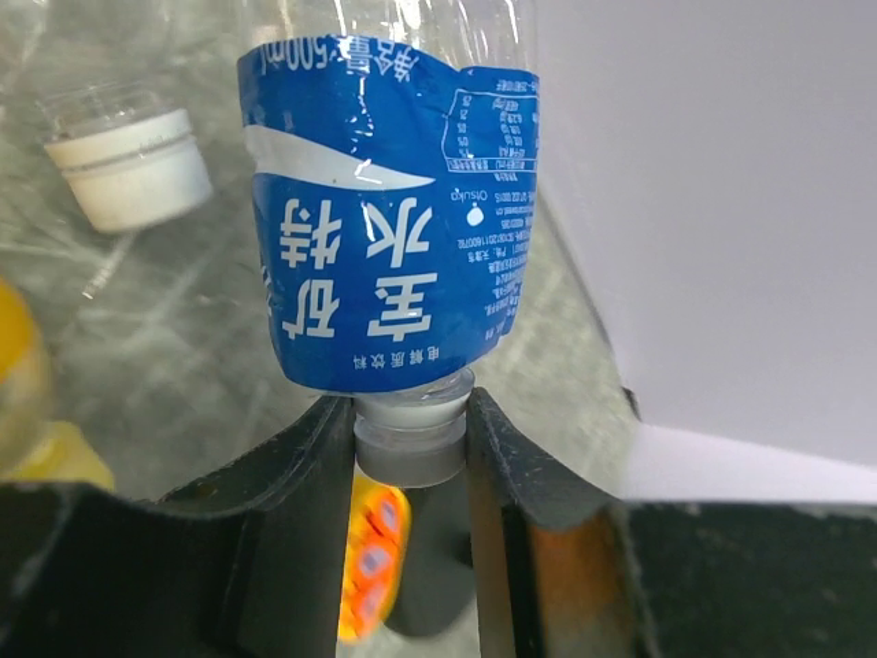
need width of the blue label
~55 mm

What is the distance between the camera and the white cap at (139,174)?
~141 mm

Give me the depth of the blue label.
~90 mm

